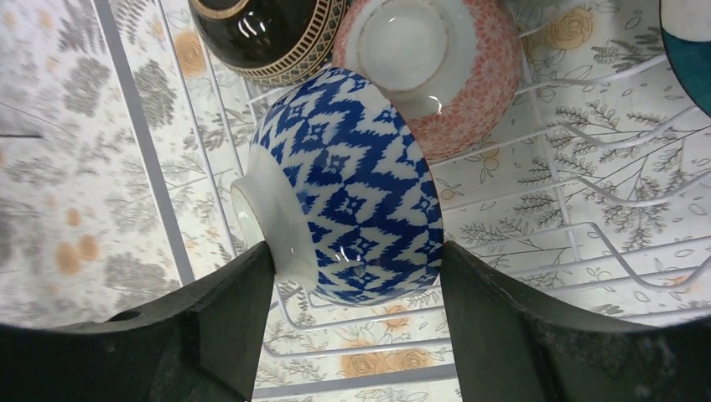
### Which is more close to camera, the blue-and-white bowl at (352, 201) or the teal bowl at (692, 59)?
The blue-and-white bowl.

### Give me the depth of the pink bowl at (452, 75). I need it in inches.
About 7 in.

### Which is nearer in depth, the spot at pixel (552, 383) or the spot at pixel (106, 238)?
The spot at pixel (552, 383).

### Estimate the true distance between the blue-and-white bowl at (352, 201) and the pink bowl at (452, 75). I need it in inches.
About 4 in.

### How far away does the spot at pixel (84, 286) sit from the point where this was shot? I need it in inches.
About 16 in.

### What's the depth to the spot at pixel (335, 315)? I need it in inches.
About 12 in.

